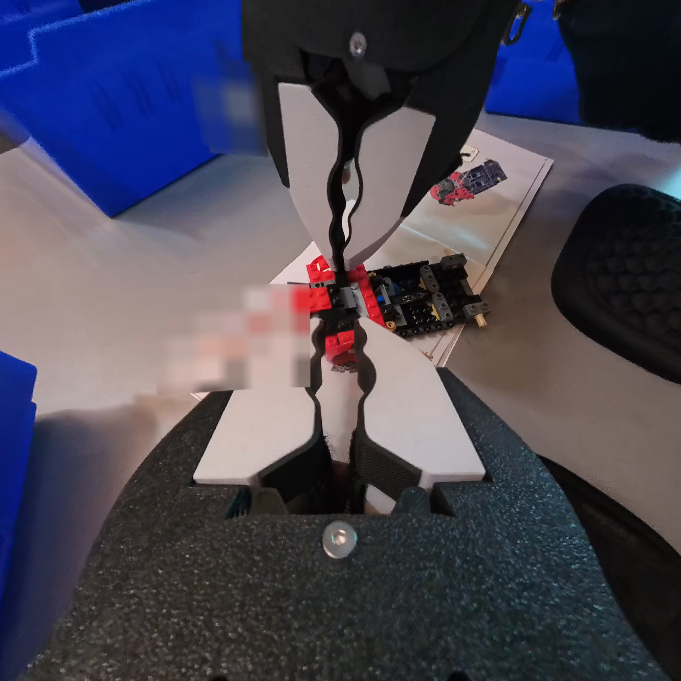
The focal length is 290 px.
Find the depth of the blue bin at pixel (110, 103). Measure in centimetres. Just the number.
17.8
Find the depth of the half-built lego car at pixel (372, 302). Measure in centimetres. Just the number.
18.3
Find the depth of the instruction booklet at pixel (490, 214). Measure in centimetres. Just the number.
25.1
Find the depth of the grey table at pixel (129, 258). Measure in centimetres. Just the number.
20.8
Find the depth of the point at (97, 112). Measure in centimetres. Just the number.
17.6
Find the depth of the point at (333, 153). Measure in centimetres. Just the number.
12.3
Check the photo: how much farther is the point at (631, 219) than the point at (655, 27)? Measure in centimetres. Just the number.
8.9
